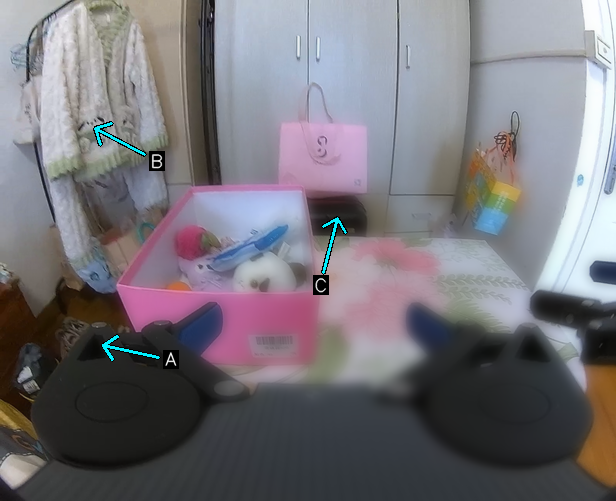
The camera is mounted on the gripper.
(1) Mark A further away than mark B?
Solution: nope
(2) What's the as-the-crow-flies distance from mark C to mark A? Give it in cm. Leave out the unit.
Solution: 92.1
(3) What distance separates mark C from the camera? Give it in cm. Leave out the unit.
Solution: 97.4
